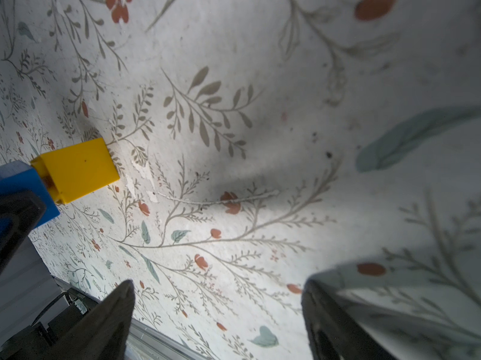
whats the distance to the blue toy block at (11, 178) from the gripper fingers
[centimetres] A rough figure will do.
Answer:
approx 12cm
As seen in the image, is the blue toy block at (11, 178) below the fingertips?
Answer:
no
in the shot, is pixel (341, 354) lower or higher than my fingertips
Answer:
lower
